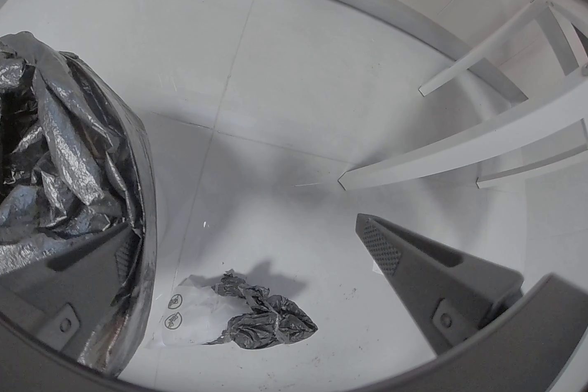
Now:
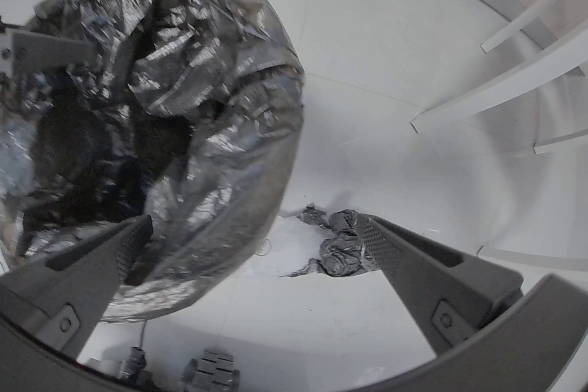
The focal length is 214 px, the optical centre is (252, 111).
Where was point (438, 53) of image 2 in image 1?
[372, 102]
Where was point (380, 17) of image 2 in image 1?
[311, 68]
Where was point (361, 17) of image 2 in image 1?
[291, 68]
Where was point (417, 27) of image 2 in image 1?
[351, 76]
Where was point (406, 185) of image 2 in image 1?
[334, 244]
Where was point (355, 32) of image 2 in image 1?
[282, 85]
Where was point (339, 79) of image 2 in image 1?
[262, 138]
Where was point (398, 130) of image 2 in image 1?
[325, 188]
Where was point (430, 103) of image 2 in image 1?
[362, 156]
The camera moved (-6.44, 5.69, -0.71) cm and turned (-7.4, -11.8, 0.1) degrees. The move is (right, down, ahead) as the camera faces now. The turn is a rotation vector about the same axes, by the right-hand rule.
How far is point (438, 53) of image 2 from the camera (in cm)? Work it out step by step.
In image 1: (372, 102)
Lens distortion: too large to triangulate
Depth by eye ≈ 37.7 cm
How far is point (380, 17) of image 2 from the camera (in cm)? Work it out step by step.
In image 1: (311, 68)
Lens distortion: too large to triangulate
Depth by eye ≈ 40.0 cm
